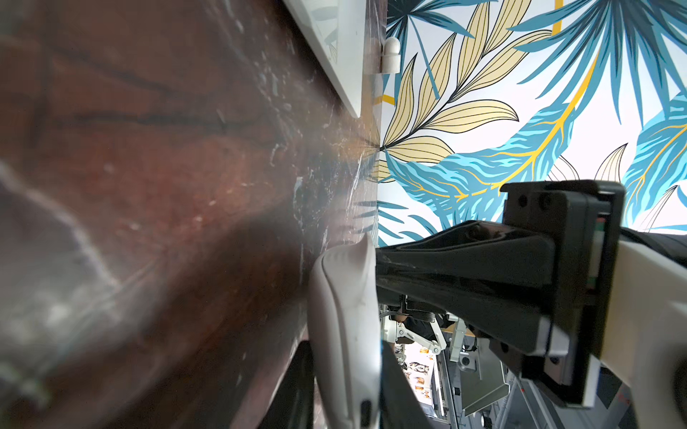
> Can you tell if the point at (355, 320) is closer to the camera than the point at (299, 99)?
yes
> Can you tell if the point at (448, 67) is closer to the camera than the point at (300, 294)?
no
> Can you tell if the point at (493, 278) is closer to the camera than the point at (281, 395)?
no
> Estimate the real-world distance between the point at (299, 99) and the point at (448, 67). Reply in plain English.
It's about 62.8 cm.
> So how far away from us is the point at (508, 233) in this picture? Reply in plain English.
About 12.0 cm.
